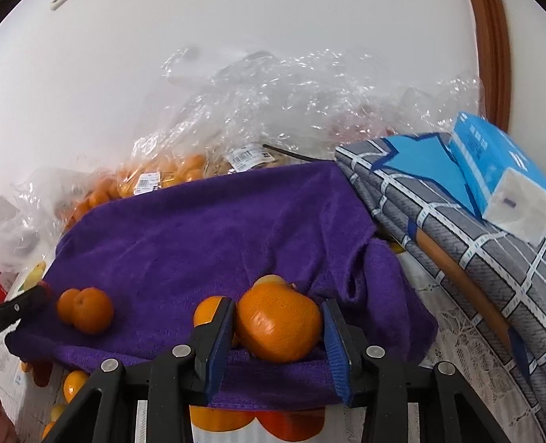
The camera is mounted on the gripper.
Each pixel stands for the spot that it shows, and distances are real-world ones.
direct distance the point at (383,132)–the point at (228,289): 27.9 centimetres
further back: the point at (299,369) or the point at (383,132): the point at (383,132)
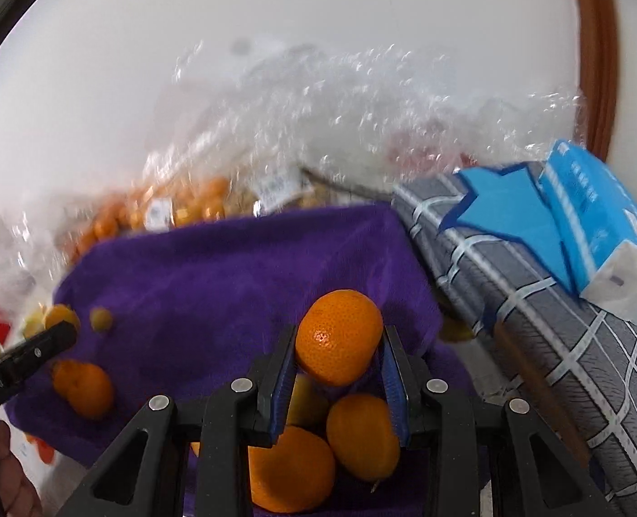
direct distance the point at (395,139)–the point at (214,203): 21.3 centimetres
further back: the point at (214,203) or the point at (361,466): the point at (214,203)
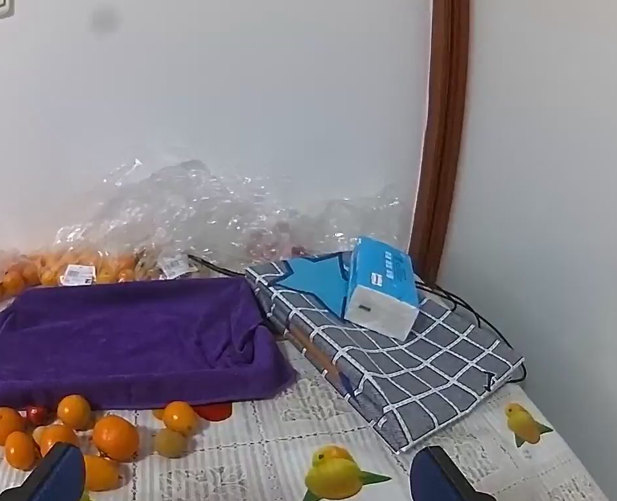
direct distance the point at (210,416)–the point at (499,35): 74.6 centimetres
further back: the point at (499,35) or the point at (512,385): the point at (499,35)
